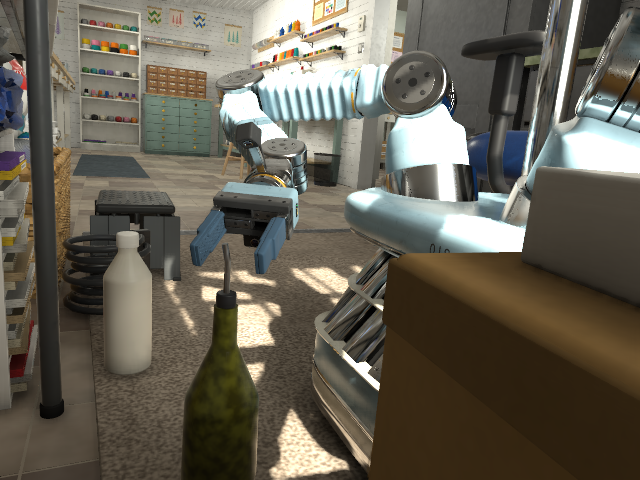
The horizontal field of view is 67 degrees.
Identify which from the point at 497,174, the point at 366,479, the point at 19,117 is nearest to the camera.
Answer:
the point at 366,479

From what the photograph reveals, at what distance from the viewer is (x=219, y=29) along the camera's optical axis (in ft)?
23.61

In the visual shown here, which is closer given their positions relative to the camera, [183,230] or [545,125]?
[545,125]

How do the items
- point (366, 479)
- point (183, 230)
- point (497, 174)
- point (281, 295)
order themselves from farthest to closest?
point (183, 230) → point (281, 295) → point (497, 174) → point (366, 479)

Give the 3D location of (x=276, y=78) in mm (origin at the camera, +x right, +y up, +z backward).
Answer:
(-83, 308, -926)

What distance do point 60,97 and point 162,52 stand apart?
7.476ft

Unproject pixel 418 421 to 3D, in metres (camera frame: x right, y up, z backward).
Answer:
(0.034, -0.062, -0.167)

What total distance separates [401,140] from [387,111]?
0.423ft

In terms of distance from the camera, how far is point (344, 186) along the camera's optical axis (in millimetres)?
4599

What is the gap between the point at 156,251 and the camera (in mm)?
1424

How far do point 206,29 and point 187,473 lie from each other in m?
7.54

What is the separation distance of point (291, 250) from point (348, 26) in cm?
334.7

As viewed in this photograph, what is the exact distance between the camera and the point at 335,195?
12.647ft

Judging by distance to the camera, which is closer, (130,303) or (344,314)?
(344,314)

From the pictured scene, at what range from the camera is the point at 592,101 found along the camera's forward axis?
48.3cm

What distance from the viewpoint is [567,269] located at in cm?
16.0

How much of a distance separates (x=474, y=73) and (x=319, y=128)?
9.895 feet

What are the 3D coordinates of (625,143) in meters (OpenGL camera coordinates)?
(0.307, 0.097, -0.488)

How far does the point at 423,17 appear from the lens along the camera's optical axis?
2648 millimetres

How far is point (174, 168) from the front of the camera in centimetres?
498.1

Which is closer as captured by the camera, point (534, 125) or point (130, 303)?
point (534, 125)

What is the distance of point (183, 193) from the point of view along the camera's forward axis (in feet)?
10.75

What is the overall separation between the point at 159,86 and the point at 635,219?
743.3cm
